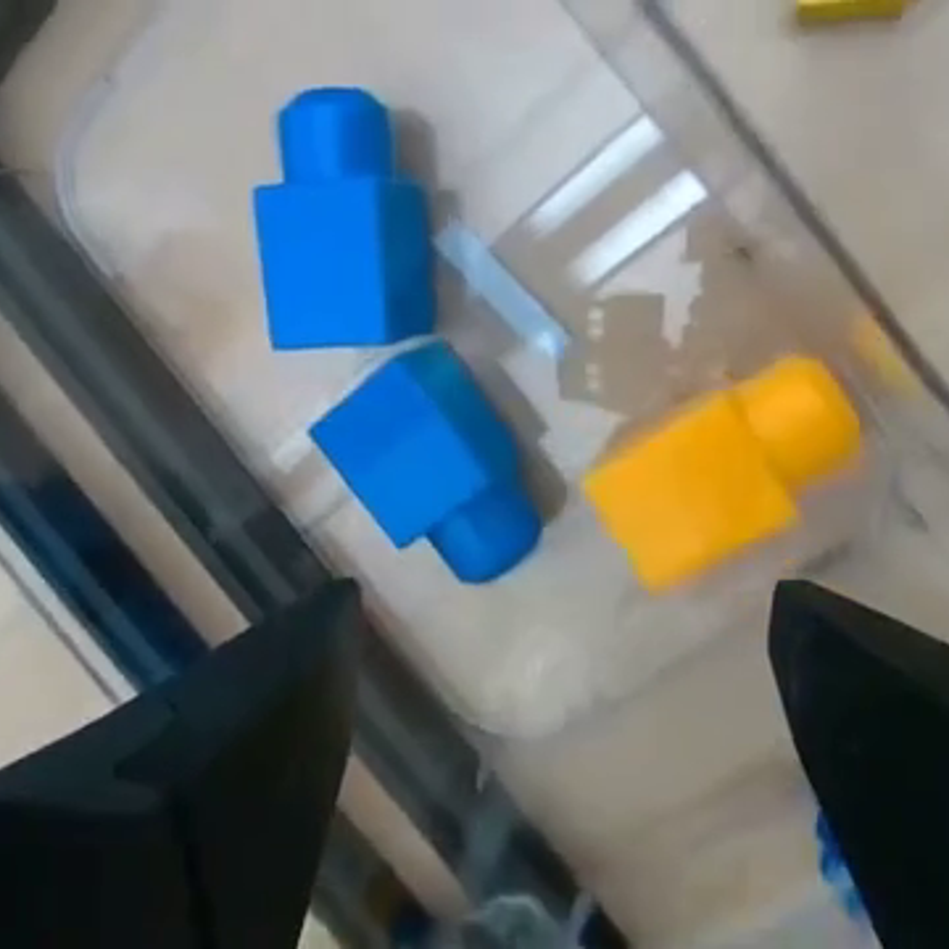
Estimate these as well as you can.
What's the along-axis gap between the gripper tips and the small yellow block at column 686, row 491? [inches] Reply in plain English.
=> Approx. 3.2 inches.
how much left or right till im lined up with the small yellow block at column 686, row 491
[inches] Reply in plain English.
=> Should be 1.3 inches to the right.
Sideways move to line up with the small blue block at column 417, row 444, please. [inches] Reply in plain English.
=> Approximately 1.1 inches to the left.
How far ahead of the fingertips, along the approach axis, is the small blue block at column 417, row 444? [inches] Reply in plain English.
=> 3.9 inches from the fingertips.
